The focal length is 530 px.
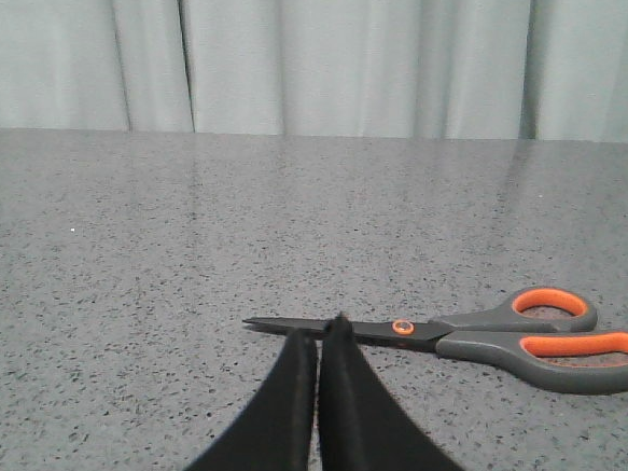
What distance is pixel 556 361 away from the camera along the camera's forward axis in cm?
26.5

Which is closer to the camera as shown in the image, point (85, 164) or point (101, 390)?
point (101, 390)

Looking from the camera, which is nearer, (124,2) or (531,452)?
(531,452)

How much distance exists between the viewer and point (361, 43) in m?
0.592

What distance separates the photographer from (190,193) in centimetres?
45.8

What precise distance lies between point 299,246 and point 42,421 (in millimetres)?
193

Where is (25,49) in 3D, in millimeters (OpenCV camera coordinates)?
(-310, -201, 574)

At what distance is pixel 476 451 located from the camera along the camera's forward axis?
0.696 ft

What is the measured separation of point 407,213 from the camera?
1.415 feet

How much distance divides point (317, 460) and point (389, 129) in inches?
22.19

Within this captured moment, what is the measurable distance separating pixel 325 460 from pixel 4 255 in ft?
1.041

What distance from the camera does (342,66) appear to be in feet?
2.004

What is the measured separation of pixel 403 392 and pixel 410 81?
0.454 metres

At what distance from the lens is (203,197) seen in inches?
17.67

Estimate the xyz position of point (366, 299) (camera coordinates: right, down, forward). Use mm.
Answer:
(31, 37, 312)

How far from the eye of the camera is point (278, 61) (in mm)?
603

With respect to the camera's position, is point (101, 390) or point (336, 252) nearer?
point (101, 390)

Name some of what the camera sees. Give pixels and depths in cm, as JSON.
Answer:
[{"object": "whole scissors", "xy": [482, 335], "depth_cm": 26.3}]
